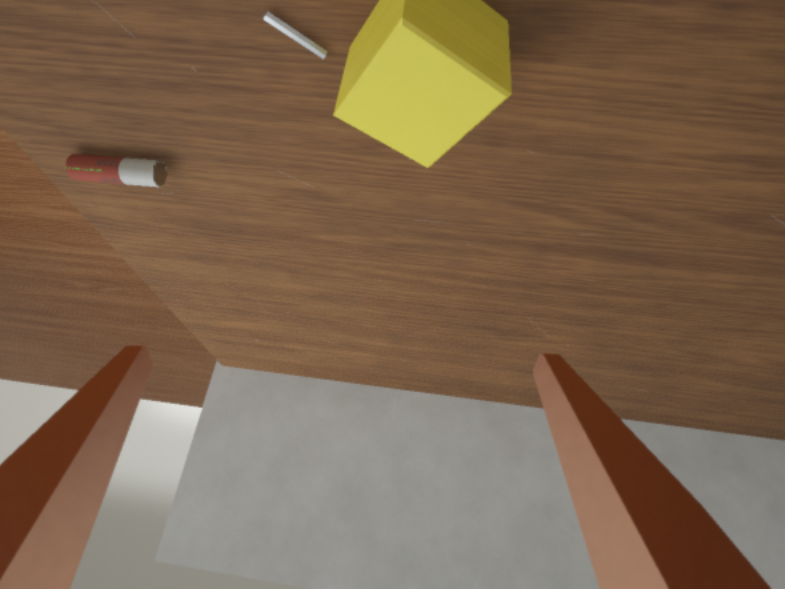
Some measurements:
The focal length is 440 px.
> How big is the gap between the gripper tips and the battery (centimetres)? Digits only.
27.6
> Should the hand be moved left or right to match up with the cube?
right
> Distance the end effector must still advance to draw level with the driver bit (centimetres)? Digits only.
17.0
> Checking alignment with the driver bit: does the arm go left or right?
left
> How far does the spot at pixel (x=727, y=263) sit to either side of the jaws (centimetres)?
right: 27.3
